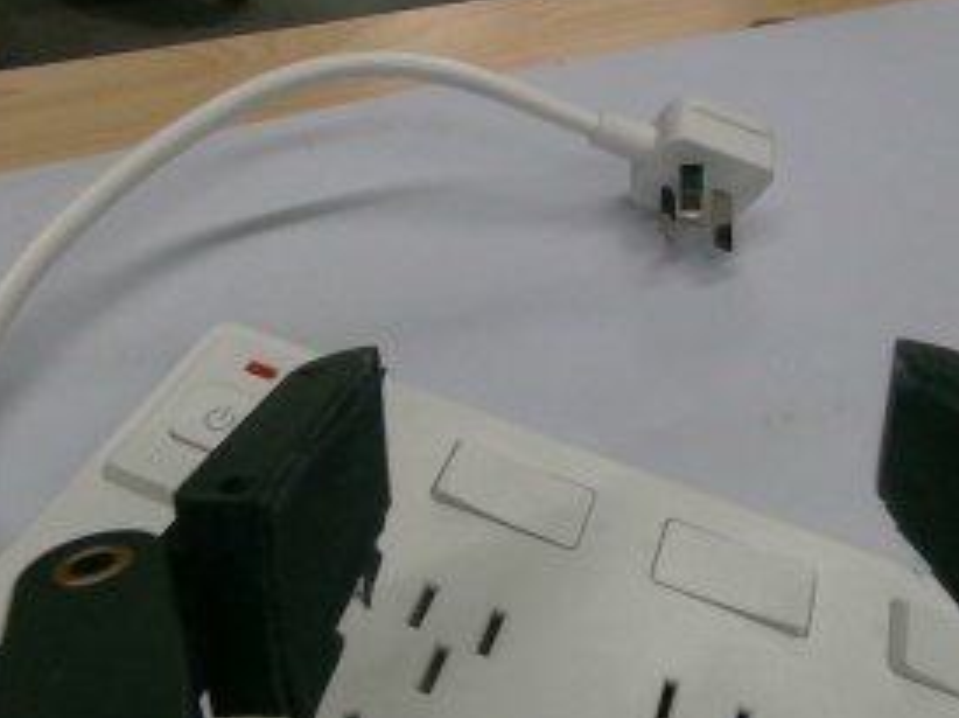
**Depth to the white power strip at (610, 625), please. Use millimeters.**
132

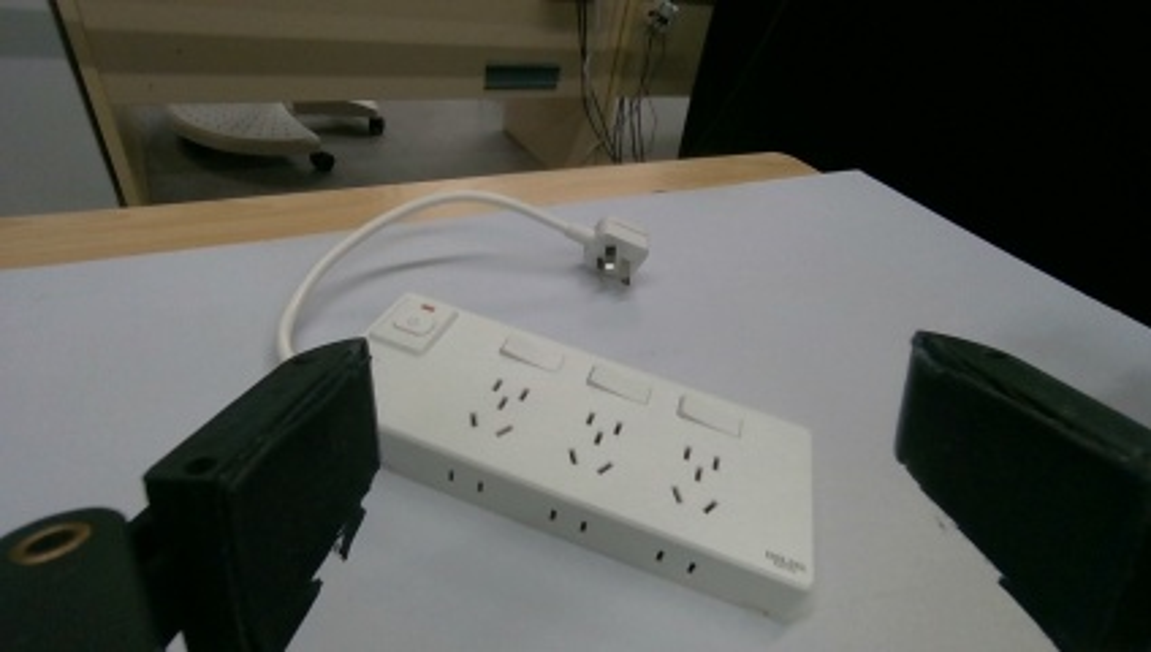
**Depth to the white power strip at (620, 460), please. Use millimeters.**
242

